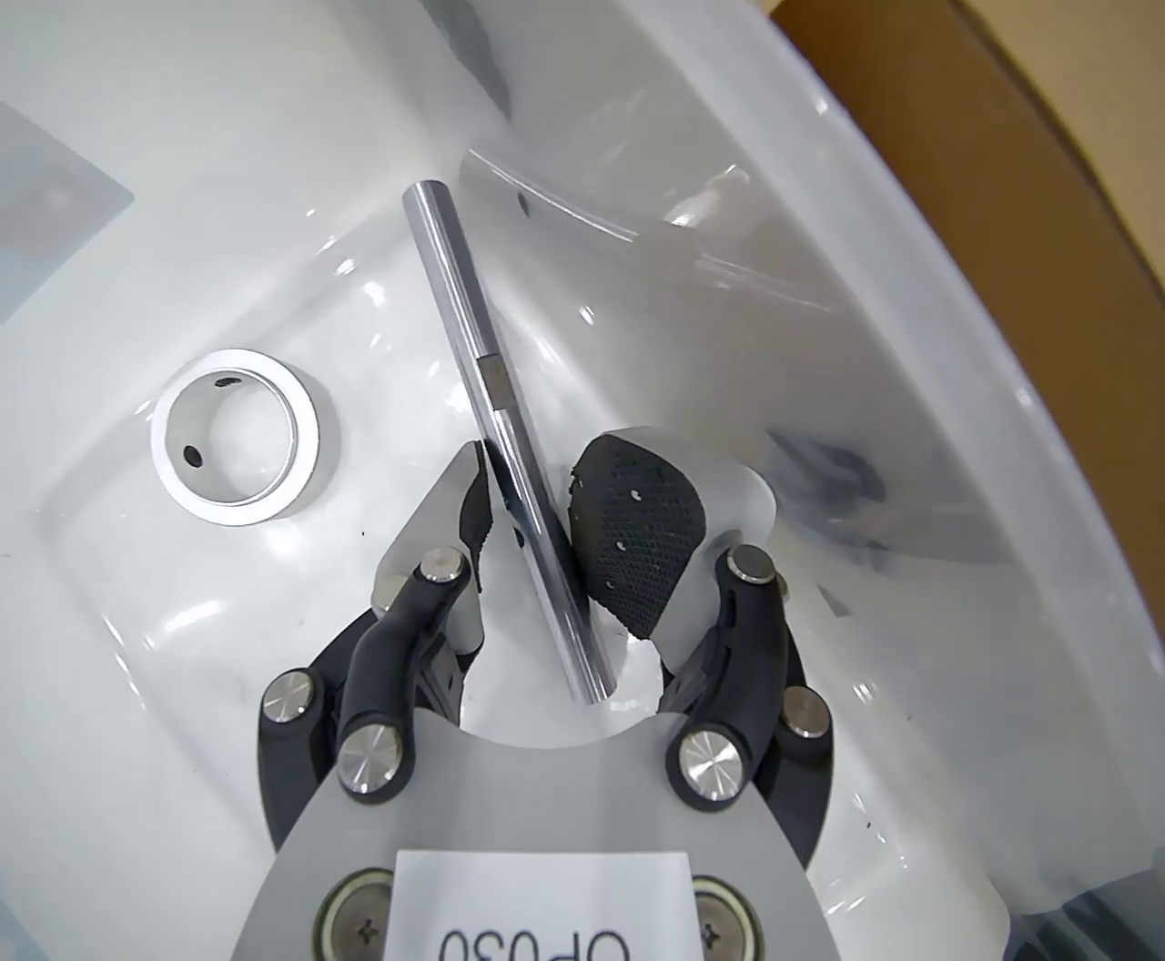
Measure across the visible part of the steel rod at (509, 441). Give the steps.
Real size ≈ 1.2 cm
Endpoints: (487, 449), (531, 434)
Apparent size = √((531 − 487)² + (449 − 434)²) = 46 px
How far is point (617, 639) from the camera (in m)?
0.129
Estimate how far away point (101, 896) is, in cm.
13.6
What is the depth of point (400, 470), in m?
0.124
